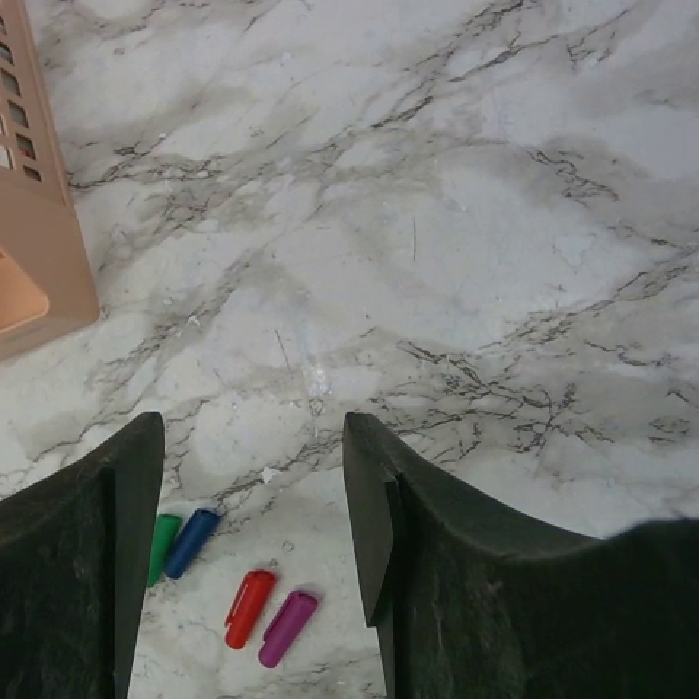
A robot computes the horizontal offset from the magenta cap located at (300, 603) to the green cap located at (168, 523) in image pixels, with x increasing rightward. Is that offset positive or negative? Negative
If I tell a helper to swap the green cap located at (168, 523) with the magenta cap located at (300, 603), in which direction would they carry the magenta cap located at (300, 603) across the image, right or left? Left
